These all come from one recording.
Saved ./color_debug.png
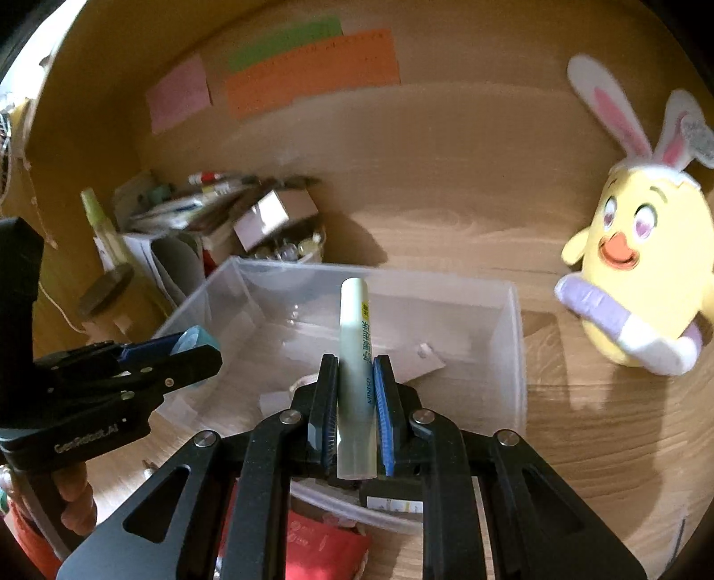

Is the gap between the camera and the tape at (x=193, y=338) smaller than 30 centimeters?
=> Yep
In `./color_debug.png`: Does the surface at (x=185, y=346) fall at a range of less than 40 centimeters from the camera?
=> Yep
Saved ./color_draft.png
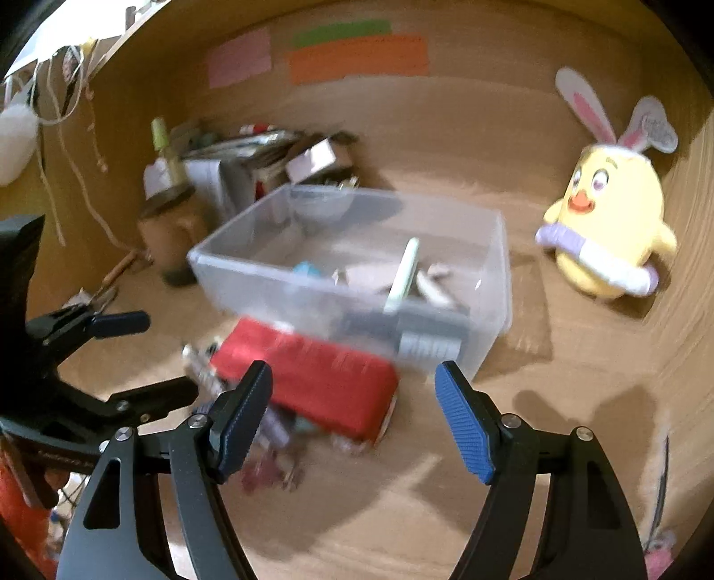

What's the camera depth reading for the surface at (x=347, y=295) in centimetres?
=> 17.0
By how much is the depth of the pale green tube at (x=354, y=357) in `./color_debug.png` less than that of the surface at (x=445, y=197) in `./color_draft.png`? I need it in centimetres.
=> 25.4
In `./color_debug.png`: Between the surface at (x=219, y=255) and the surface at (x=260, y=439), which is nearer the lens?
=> surface at (x=260, y=439)
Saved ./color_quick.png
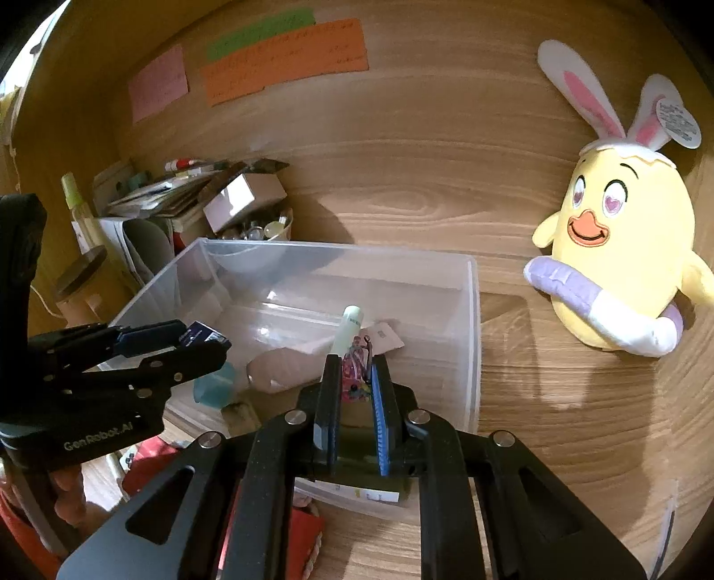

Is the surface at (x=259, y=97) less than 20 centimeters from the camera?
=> Nope
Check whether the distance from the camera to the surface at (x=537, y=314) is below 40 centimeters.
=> Yep
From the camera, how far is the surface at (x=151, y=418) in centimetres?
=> 8.0
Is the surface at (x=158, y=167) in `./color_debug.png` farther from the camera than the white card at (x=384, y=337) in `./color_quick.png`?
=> Yep
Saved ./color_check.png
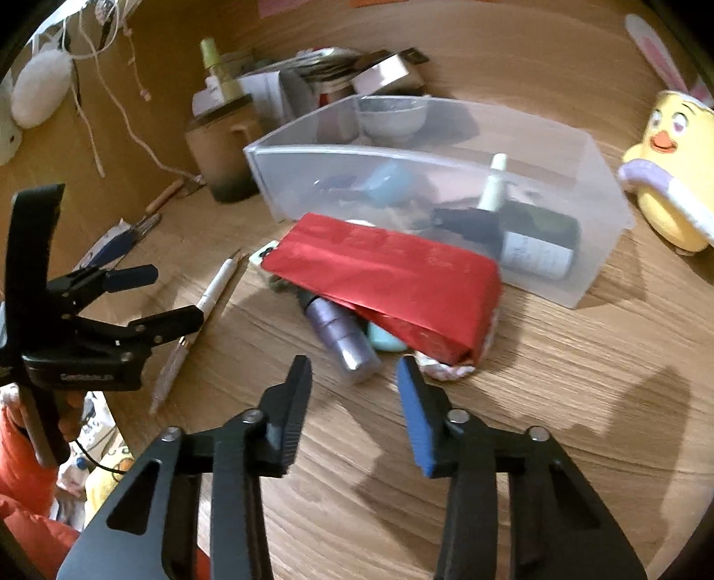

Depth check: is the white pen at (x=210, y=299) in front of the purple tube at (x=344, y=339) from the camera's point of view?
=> Nope
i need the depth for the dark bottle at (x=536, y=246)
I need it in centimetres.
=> 12.1
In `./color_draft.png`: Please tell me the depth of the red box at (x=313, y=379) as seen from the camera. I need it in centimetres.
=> 17.1
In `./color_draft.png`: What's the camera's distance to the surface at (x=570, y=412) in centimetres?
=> 15.1
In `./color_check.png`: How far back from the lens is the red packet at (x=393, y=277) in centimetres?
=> 13.3
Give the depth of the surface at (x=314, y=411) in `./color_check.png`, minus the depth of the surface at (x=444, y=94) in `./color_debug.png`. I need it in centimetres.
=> -7.0
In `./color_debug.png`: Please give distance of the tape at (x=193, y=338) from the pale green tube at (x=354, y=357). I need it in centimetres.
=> 10.6
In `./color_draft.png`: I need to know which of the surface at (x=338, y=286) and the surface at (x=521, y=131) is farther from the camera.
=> surface at (x=521, y=131)
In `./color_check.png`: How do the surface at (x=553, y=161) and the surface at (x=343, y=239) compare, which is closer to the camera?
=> surface at (x=343, y=239)
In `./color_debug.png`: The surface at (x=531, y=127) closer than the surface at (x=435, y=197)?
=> Yep
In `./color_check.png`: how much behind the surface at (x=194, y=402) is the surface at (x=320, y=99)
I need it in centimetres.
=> 14.2
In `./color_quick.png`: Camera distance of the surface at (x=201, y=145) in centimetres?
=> 29.6
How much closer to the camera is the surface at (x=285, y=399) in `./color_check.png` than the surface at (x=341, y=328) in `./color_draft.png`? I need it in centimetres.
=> 11.6
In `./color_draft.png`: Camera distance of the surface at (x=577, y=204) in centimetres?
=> 20.6
